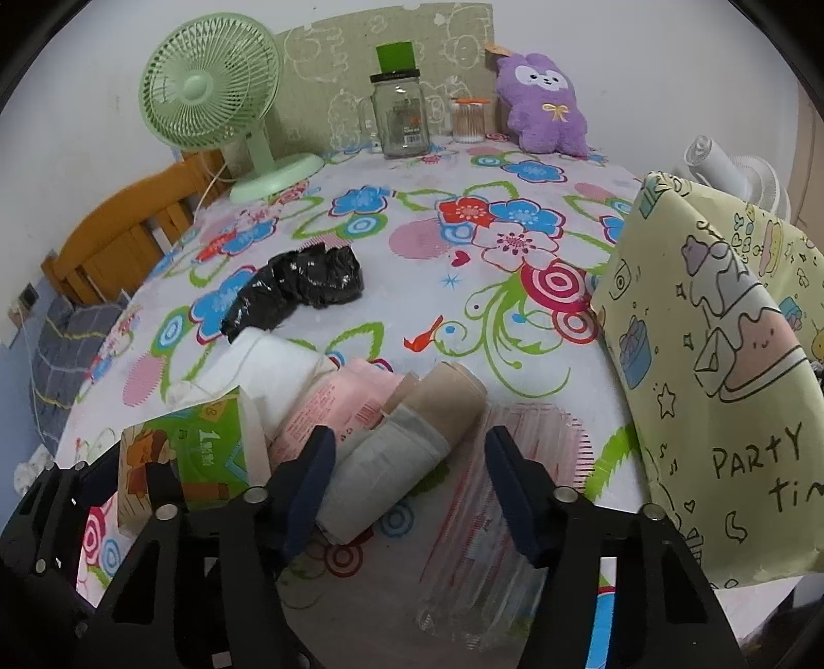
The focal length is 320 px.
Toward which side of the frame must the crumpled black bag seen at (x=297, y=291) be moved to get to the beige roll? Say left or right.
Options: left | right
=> right
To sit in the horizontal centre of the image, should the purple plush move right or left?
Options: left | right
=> left
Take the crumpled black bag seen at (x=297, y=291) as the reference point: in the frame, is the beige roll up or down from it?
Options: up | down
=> down
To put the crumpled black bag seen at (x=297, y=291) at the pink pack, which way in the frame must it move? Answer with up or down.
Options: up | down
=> down
